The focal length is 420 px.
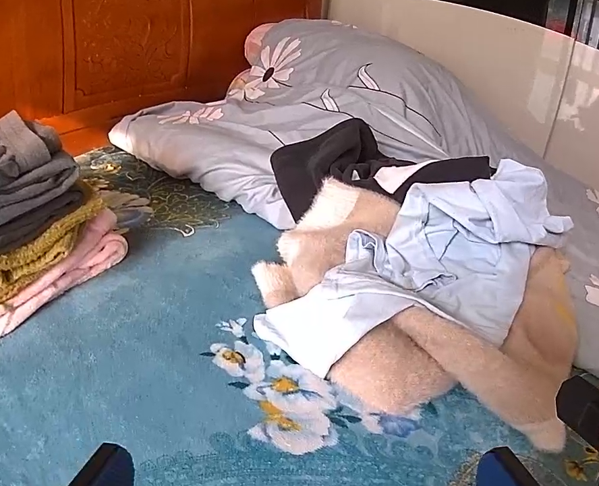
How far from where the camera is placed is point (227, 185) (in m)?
0.722

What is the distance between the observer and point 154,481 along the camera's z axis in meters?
0.274

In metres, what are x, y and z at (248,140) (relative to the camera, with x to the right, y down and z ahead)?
(-0.101, -0.209, 0.817)

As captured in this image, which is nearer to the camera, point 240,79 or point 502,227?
point 502,227

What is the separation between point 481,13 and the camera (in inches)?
53.62

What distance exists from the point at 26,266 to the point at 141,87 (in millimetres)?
762

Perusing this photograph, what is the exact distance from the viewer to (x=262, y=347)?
0.432 m

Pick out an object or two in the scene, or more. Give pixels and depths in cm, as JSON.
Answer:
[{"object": "light blue shirt", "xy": [455, 253], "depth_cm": 47.7}, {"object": "wooden headboard", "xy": [23, 32], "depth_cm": 68.6}, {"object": "fluffy beige garment", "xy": [403, 369], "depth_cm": 35.8}, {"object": "teal floral blanket", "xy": [92, 390], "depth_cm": 34.6}, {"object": "dark garment", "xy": [327, 160], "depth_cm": 64.6}]

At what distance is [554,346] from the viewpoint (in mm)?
410

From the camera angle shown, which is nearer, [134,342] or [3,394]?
[3,394]

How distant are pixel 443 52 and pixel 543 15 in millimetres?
2577

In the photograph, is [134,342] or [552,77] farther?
[552,77]

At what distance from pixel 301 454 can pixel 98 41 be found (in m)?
1.001

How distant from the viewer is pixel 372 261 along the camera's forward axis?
1.514 feet

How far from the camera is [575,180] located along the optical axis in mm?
1077

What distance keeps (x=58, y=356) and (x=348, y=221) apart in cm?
39.2

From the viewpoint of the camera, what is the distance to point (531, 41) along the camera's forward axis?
1286mm

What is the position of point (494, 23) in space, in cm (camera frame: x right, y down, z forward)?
(74.7, -91.1, 134.7)
